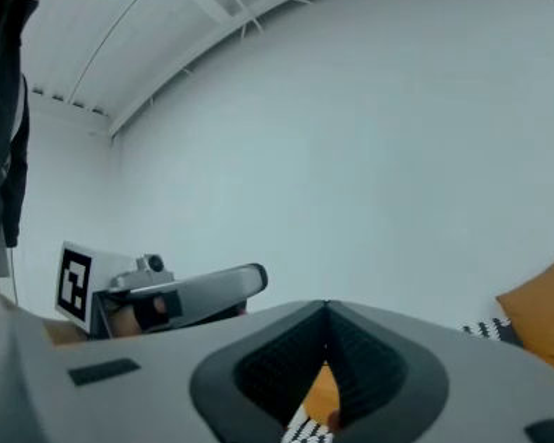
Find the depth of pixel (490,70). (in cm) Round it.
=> ~51 centimetres.
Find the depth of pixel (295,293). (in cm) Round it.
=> ~105 centimetres.
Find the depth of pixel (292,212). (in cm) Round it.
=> ~105 centimetres.
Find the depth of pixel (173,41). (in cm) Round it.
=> ~134 centimetres.
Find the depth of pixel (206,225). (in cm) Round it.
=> ~138 centimetres.
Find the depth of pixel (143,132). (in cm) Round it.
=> ~197 centimetres.
